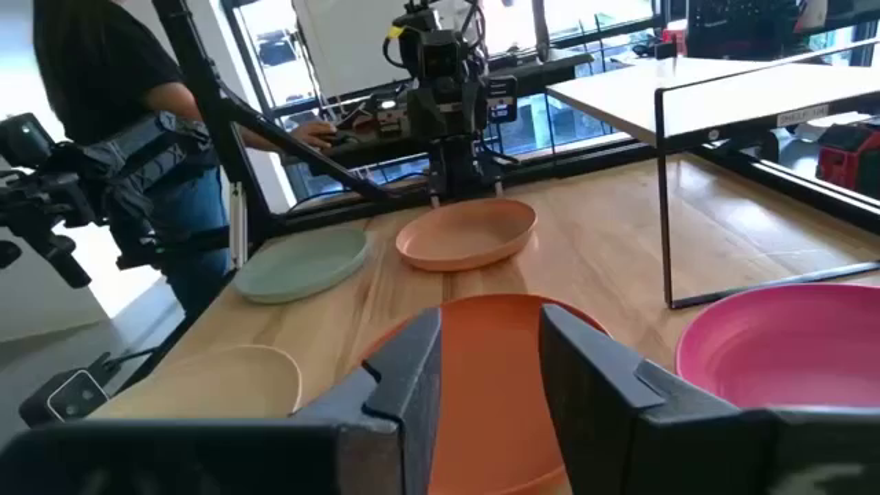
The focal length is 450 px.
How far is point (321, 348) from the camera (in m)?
0.442
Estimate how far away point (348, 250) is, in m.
0.646
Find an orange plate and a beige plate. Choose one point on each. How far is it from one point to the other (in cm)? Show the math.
Orange plate: pixel (469, 233), depth ≈ 61.7 cm
Beige plate: pixel (237, 382), depth ≈ 41.4 cm
Difference in the image plane ≈ 26.9 cm
Depth difference = 61.7 - 41.4 = 20.3 cm
Straight-line distance = sqrt(difference in the image plane^2 + depth difference^2) = sqrt(26.9^2 + 20.3^2) = 33.7 cm
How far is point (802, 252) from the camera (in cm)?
40.9
